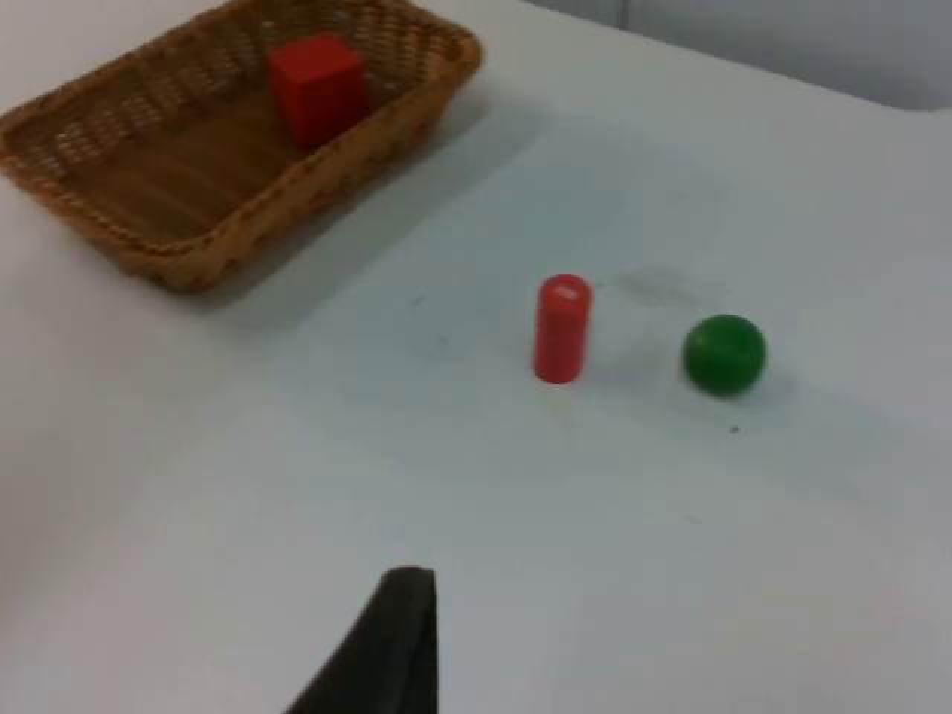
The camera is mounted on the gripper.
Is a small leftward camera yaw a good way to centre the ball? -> no
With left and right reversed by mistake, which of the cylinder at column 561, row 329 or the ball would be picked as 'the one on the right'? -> the cylinder
